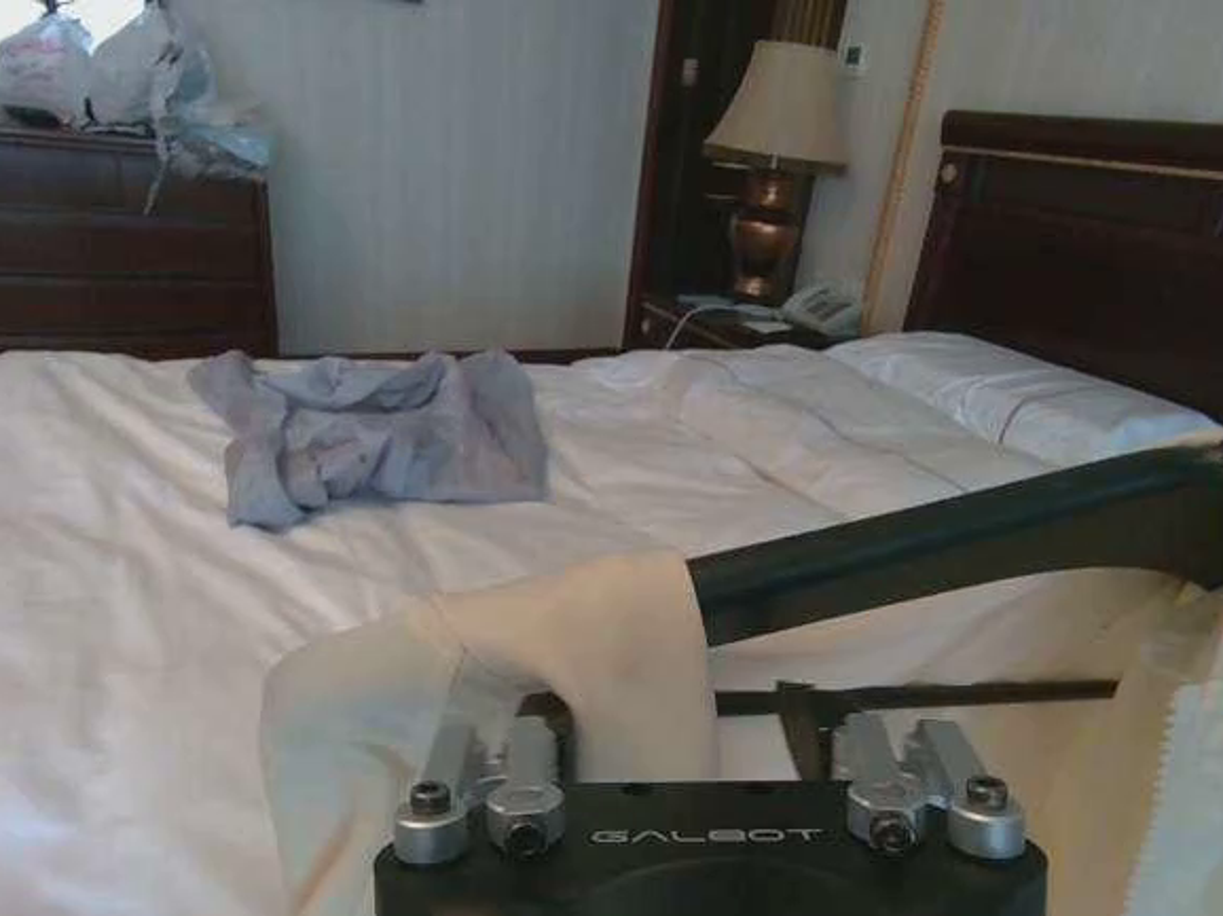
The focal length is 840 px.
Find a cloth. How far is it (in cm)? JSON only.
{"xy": [443, 428], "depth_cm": 111.8}
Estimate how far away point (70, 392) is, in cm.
121.8
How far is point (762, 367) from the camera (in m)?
1.715
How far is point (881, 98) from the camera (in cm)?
241.8
